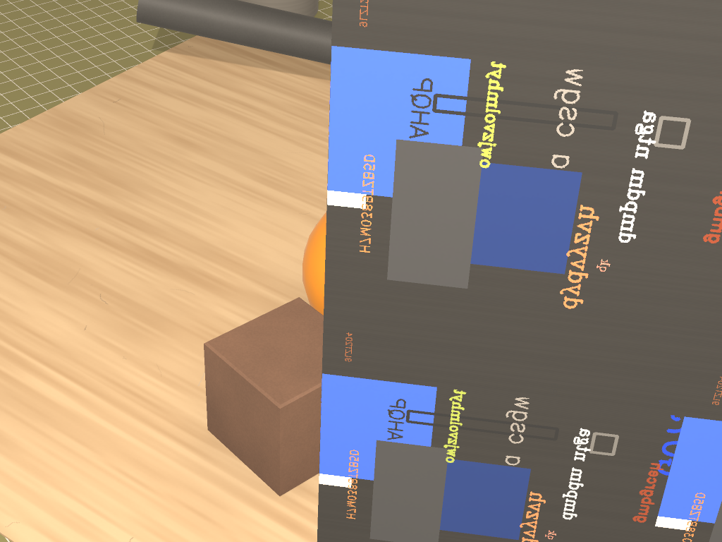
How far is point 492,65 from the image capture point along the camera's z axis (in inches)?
8.88

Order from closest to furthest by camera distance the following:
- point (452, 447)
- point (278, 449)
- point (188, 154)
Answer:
point (452, 447) < point (278, 449) < point (188, 154)

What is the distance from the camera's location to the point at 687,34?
21.7 cm

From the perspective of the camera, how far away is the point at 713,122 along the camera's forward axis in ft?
0.742

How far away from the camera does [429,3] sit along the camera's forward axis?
0.220m

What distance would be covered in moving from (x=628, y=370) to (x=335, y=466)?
7.4 centimetres

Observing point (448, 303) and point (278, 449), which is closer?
point (448, 303)

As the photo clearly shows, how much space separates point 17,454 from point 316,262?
0.433 ft

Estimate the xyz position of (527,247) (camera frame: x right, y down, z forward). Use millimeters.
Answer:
(34, -5, 248)

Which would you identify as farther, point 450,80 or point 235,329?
point 235,329

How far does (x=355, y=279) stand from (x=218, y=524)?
0.190 m

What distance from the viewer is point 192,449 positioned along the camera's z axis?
0.450 meters

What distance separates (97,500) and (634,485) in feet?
0.706

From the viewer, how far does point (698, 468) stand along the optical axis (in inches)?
10.90

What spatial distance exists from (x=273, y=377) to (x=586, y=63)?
22.1 centimetres

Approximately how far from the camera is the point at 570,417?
0.273 metres

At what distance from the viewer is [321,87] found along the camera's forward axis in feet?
2.243

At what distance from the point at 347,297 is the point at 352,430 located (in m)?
0.039

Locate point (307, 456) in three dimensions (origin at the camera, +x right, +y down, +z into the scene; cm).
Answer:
(-1.9, 6.6, 43.2)

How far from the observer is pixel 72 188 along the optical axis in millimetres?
589

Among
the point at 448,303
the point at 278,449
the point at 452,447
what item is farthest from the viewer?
the point at 278,449

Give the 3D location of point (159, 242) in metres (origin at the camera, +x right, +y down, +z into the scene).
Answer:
(-0.092, -0.013, 0.556)
